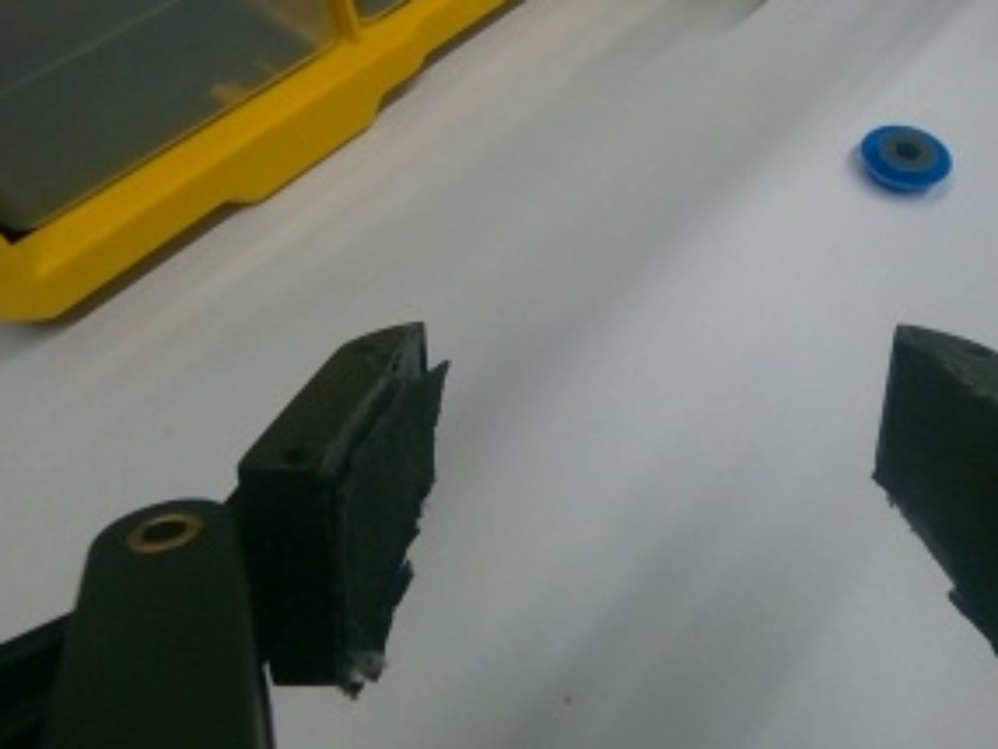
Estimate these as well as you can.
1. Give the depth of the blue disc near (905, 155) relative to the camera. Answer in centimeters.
25.4 cm.
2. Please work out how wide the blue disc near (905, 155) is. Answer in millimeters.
28 mm.
